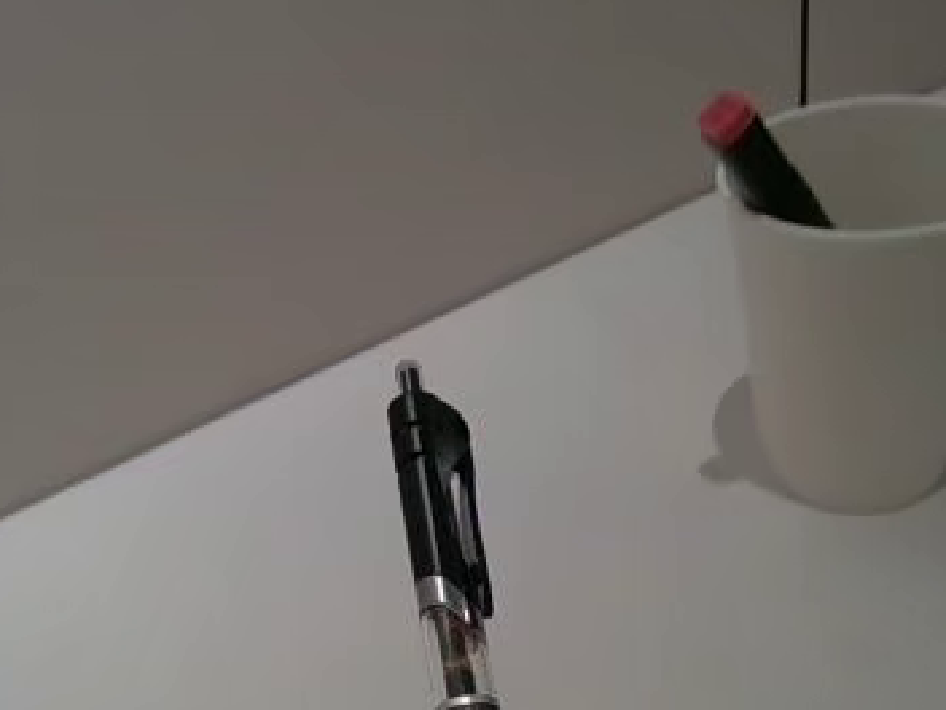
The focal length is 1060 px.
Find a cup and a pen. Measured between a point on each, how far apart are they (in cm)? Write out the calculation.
Cup: pixel (869, 310), depth ≈ 29.7 cm
Pen: pixel (761, 176), depth ≈ 28.6 cm
Gap across the image ≈ 4.8 cm
Depth gap = 29.7 - 28.6 = 1.1 cm
Distance = √(gap across the image² + depth gap²) = √(4.8² + 1.1²) = 4.9 cm
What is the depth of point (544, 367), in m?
0.453
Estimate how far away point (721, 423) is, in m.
0.407
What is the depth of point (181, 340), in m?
0.440
